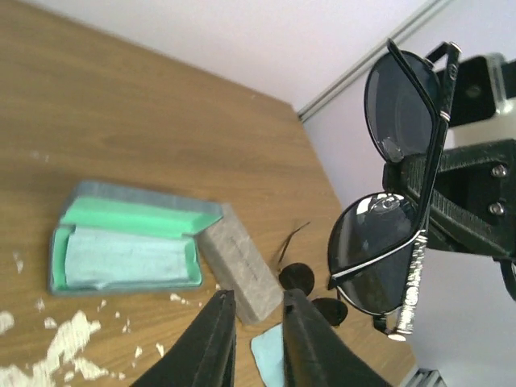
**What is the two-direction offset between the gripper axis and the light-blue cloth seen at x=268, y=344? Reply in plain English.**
The gripper should go 0.014 m right and 0.290 m down.

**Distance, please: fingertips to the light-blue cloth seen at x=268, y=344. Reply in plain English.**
The light-blue cloth seen at x=268, y=344 is 0.368 m away.

